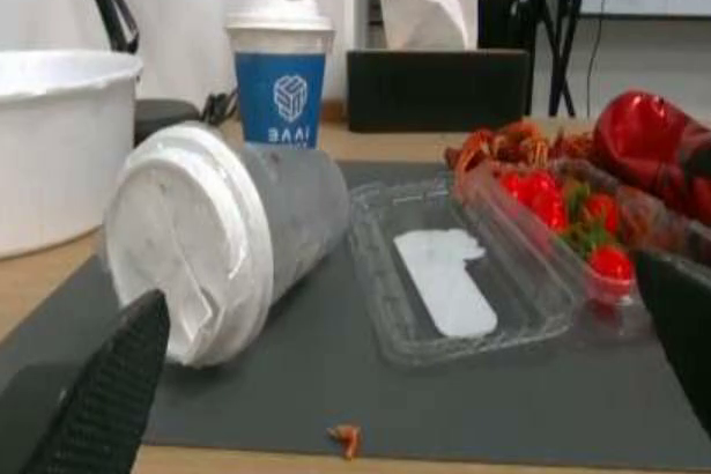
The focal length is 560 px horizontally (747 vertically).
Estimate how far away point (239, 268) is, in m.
0.248
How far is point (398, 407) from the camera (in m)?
0.255
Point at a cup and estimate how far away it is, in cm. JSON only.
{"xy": [280, 38], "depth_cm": 42.6}
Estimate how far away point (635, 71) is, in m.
2.606
